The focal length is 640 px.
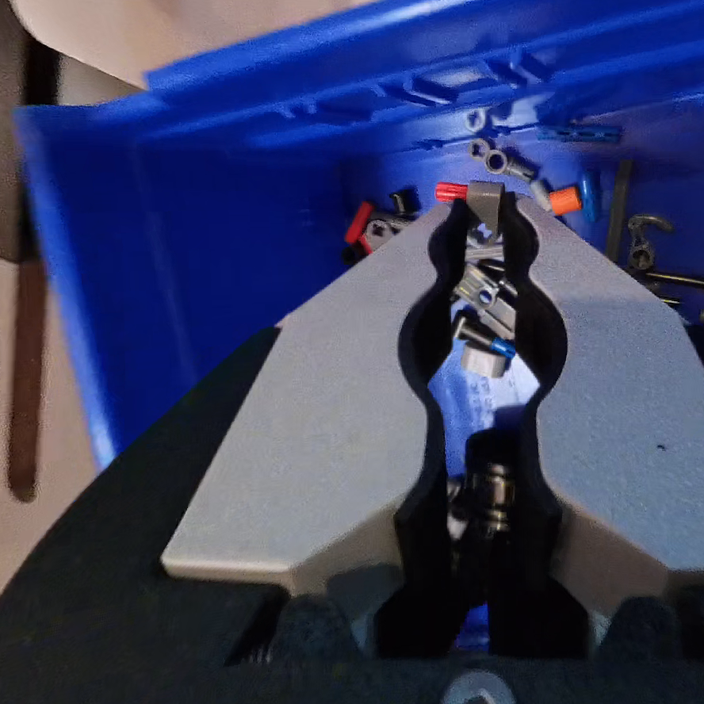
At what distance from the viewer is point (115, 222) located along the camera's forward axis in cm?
15.7

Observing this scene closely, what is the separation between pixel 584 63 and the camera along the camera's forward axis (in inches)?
4.89

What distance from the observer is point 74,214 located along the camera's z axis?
15.0 cm

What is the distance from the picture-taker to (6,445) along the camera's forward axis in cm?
35.5

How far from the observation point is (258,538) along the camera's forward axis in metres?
0.07

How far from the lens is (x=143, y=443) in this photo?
0.09 m
